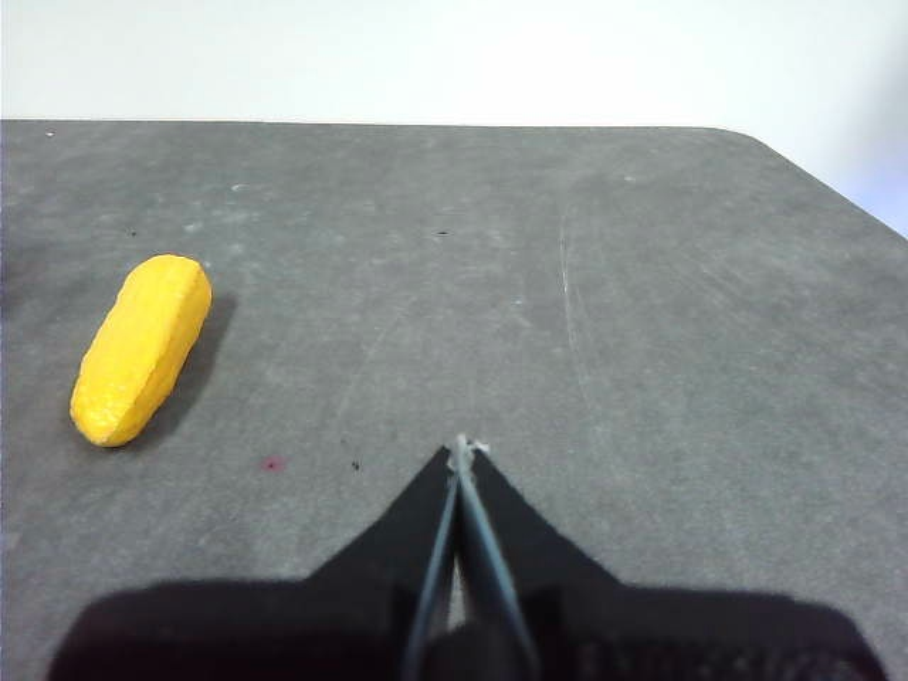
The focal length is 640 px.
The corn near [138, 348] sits 9.2 inches from the gripper's fingertips.
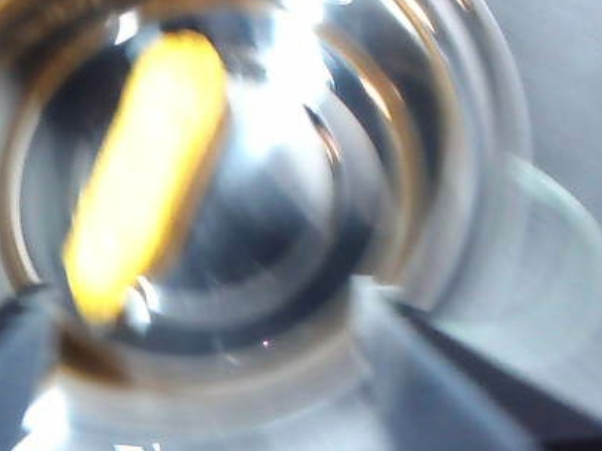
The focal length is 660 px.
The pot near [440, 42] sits 7.1 inches from the gripper's fingertips.
